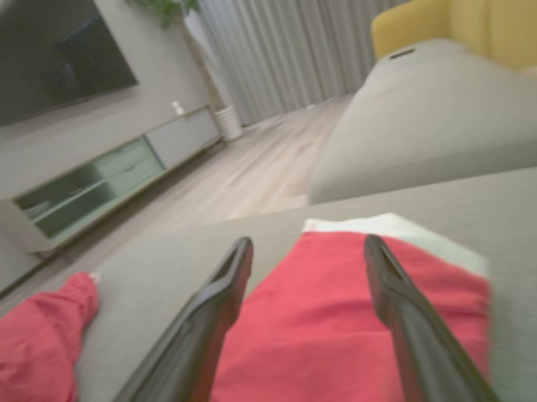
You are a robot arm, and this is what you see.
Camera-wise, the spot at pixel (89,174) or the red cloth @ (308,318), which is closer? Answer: the red cloth @ (308,318)
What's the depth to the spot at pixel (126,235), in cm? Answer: 192 centimeters
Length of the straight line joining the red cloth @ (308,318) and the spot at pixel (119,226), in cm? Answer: 232 centimeters
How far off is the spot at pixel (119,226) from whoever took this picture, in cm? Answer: 219 centimeters
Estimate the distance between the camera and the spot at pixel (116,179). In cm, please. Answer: 219 centimeters
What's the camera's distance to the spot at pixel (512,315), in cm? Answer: 15 centimeters
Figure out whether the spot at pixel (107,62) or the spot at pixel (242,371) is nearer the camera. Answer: the spot at pixel (242,371)
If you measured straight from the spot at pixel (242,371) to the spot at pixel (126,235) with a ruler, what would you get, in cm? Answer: 199 centimeters
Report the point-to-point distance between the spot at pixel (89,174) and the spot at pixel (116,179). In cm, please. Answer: 17 centimeters
